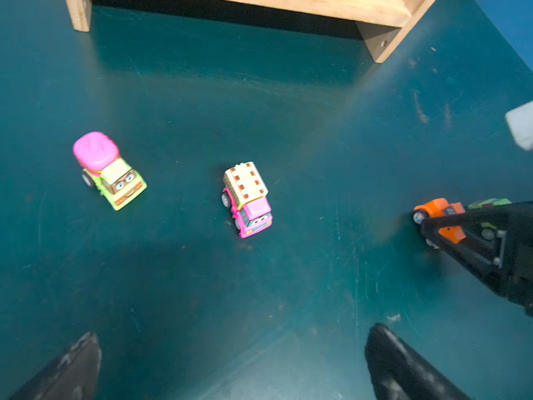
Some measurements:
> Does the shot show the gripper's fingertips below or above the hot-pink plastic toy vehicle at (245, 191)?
Below.
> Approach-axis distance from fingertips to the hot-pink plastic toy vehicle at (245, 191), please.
Approx. 4.7in.
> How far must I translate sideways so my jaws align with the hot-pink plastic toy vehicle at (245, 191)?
Right: 0.5in.
